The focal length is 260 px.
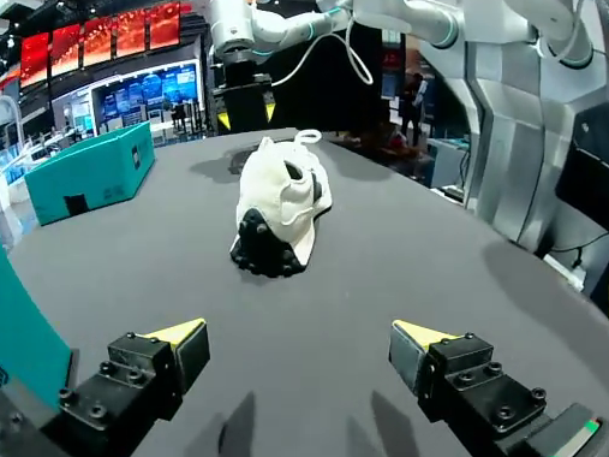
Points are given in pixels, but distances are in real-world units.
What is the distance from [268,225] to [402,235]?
0.661 feet

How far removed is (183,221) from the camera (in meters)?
0.376

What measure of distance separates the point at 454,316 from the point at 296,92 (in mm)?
2689

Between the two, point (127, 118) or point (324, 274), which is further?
point (127, 118)

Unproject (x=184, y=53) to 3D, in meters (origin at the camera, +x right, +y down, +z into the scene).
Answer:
(-2.945, -4.259, 4.600)

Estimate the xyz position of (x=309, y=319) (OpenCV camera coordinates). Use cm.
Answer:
(0.4, 8.2, 21.9)

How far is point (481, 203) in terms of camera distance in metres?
0.633

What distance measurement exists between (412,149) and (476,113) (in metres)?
3.512

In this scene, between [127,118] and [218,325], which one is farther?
[127,118]

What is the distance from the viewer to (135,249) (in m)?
0.309

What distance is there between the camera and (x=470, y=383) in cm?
5.2

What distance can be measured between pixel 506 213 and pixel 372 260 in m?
0.584

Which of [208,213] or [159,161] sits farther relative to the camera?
[159,161]

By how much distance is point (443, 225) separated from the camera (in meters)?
0.365

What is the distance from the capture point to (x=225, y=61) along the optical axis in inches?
16.95

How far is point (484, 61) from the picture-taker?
38.0cm

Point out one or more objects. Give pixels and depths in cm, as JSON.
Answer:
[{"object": "shoe", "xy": [280, 206], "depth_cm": 23.6}]

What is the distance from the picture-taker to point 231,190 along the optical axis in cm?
48.5
